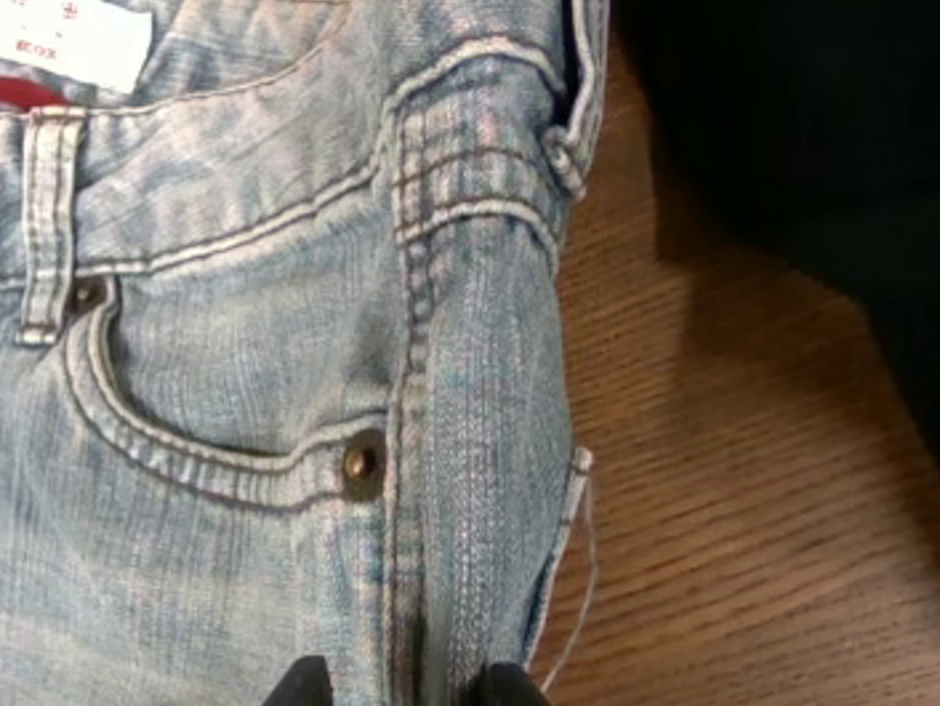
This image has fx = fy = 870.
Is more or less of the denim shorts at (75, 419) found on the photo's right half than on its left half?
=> less
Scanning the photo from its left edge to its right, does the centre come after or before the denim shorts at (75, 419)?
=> after
